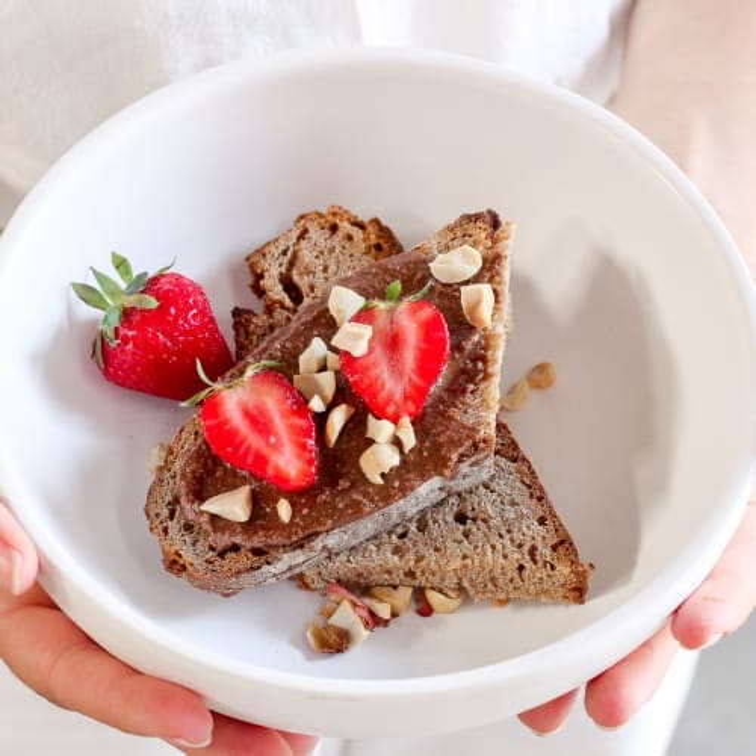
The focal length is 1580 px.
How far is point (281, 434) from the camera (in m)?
0.400
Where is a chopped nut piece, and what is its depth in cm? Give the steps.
Location: (350, 623)
Opposite edges: (339, 604), (362, 641)
Size in pixels = √((362 − 339)² + (641 − 604)²) = 44 px
Actual size ≈ 1.2 cm
Distance from the camera = focal length × actual size ÷ size in pixels = 1580 × 1.2 ÷ 44 = 43.1 cm
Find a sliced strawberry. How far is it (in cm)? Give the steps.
Location: (398, 356)
Opposite edges: (381, 418), (413, 297)
Size in pixels = √((413 − 381)² + (418 − 297)²) = 125 px
Actual size ≈ 3.2 cm
Distance from the camera = focal length × actual size ÷ size in pixels = 1580 × 3.2 ÷ 125 = 40.4 cm
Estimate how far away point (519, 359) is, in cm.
46.5
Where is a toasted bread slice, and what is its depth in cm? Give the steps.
Location: (342, 475)
Opposite edges: (188, 578), (508, 251)
Size in pixels = √((508 − 188)² + (578 − 251)²) = 458 px
Actual size ≈ 11.9 cm
Distance from the camera = focal length × actual size ÷ size in pixels = 1580 × 11.9 ÷ 458 = 41.1 cm
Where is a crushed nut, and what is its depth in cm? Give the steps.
Location: (230, 504)
Opposite edges: (200, 508), (251, 501)
Size in pixels = √((251 − 200)² + (508 − 501)²) = 51 px
Actual size ≈ 1.3 cm
Distance from the camera = focal length × actual size ÷ size in pixels = 1580 × 1.3 ÷ 51 = 40.3 cm
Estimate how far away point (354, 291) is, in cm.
42.5
